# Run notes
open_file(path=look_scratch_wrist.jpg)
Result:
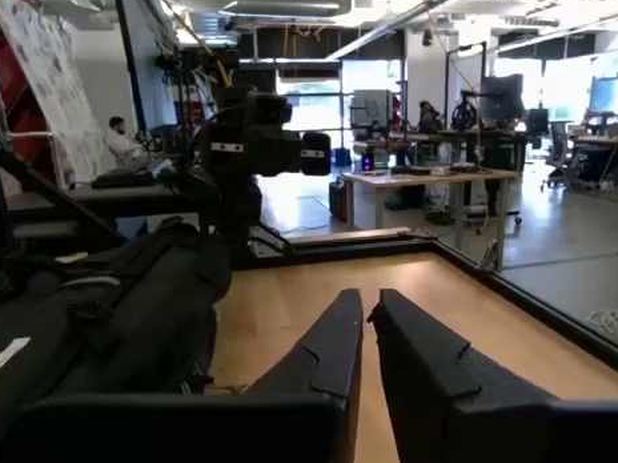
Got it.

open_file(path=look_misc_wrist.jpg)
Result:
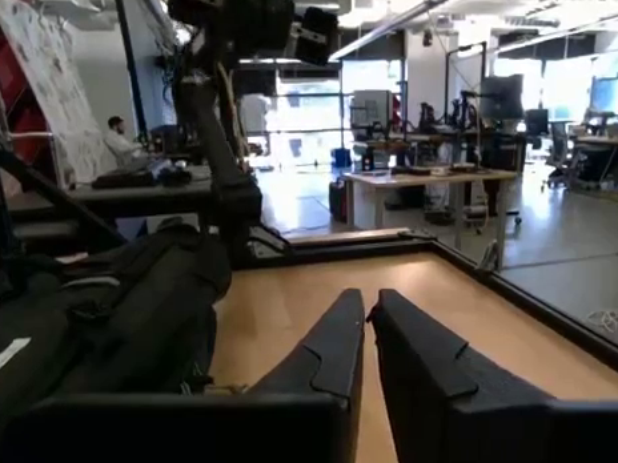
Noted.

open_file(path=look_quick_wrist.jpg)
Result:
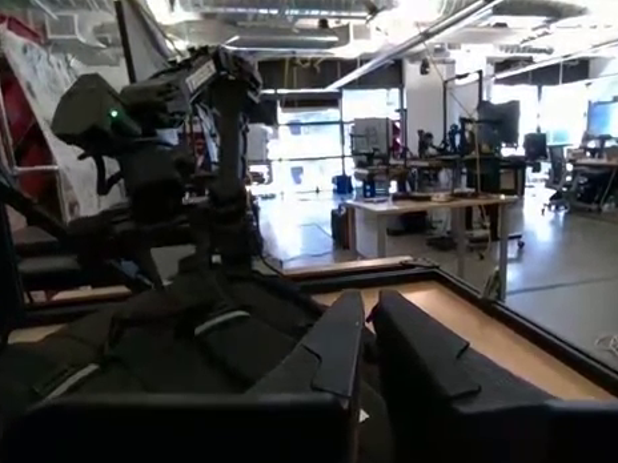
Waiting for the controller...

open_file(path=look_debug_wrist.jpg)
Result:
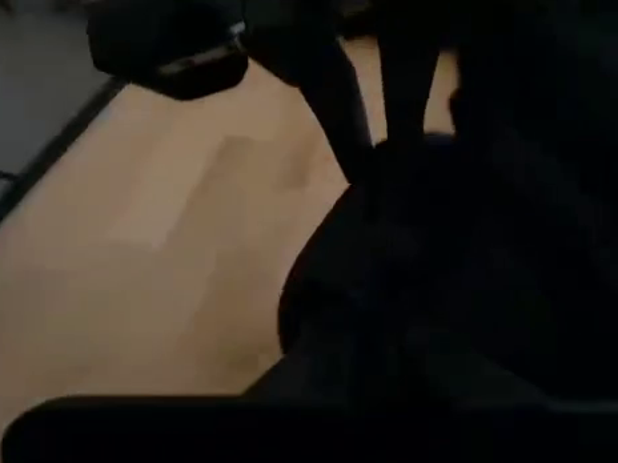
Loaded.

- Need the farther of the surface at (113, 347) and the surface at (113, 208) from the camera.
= surface at (113, 208)
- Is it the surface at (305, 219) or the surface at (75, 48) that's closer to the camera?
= surface at (305, 219)
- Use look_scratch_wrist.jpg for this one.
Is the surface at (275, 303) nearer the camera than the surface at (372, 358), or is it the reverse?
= surface at (372, 358)
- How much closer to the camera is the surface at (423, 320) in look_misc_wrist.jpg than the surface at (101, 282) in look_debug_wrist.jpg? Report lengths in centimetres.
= 21.0
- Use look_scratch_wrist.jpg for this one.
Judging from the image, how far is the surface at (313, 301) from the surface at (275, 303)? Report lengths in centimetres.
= 5.6
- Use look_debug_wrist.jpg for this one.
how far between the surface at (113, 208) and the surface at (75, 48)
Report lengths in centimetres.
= 24.0
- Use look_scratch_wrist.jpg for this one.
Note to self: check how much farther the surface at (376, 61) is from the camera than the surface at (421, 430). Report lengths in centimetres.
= 500.4
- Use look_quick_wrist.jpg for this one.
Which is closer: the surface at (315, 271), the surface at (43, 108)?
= surface at (315, 271)
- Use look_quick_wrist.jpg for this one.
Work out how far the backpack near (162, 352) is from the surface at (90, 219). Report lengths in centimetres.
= 18.5
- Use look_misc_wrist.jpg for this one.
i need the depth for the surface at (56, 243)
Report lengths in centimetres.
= 77.8
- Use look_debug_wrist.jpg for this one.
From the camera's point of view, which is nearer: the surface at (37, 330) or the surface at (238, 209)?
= surface at (37, 330)
